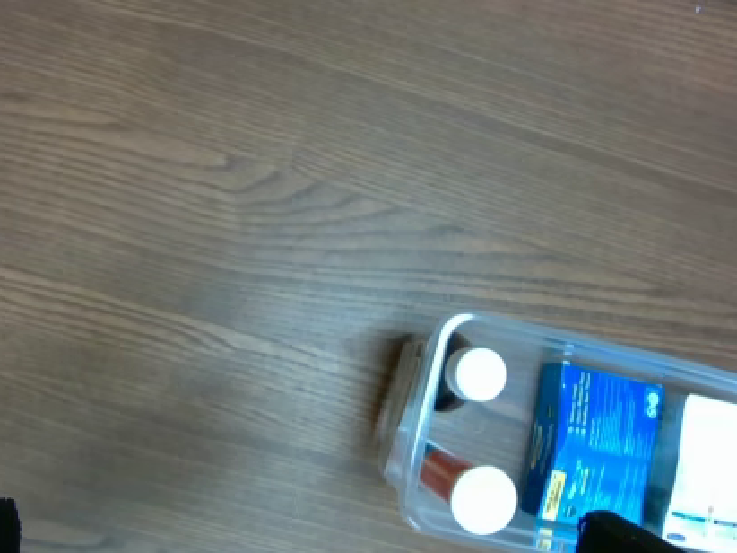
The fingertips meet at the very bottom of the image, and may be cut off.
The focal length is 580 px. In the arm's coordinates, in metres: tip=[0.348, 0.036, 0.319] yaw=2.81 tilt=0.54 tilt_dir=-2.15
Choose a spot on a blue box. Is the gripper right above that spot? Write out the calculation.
Blue box: at (598, 406)
Going straight down, the gripper lands at: (227, 400)
Offset right in the image ≈ 0.262 m
Offset up in the image ≈ -0.003 m
Image right, in the arm's axes = (cos(yaw), sin(yaw)) = (cos(2.81), sin(2.81)) = (-0.946, 0.326)
Image up, in the arm's axes = (-sin(yaw), cos(yaw)) = (-0.326, -0.946)
Move = offset right × image right + offset up × image up = 0.262 × (-0.946, 0.326) + (-0.003) × (-0.326, -0.946) = (-0.247, 0.088) m
New position = tip + move = (0.348, 0.036) + (-0.247, 0.088) = (0.101, 0.124) m
Length of the move = √((-0.247)² + 0.088²) = 0.262 m
Lined up (within 0.02 m)? 0.262 ≥ 0.02, so no
